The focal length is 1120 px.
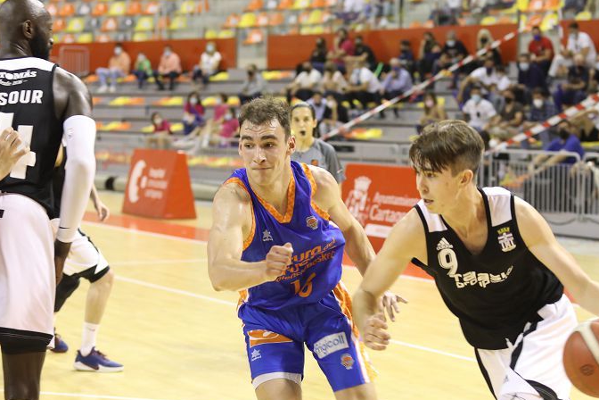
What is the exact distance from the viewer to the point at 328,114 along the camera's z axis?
21.0 m

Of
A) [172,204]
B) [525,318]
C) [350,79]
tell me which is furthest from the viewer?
[350,79]

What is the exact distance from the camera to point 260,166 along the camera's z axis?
15.1 feet

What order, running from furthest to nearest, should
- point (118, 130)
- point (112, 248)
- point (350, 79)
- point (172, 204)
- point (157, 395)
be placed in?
point (118, 130) → point (350, 79) → point (172, 204) → point (112, 248) → point (157, 395)

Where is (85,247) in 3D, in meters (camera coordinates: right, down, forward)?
(-1.47, 0.33, 7.75)

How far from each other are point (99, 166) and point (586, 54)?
33.8ft

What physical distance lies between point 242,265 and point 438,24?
18.4m

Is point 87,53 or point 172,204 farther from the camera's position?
point 87,53

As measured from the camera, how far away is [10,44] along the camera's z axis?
15.7 ft

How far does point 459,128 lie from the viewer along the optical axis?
4158 millimetres

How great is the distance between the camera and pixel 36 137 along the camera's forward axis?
15.3 feet

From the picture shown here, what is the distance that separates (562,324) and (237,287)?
4.21 feet

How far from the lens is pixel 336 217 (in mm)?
4861

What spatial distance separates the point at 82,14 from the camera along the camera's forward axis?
3098 centimetres

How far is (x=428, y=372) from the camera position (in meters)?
7.86

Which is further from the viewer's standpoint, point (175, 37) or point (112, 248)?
point (175, 37)

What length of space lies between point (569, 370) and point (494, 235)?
585mm

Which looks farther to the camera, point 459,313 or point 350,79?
point 350,79

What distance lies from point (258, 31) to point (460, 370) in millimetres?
19402

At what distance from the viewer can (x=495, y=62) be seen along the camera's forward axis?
19.1 m

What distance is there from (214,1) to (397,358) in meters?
22.0

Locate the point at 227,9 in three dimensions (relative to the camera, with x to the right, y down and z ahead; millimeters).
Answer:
(-1825, -4856, 28860)

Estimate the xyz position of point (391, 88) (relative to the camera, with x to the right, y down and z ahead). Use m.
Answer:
(1.72, -2.07, 20.93)
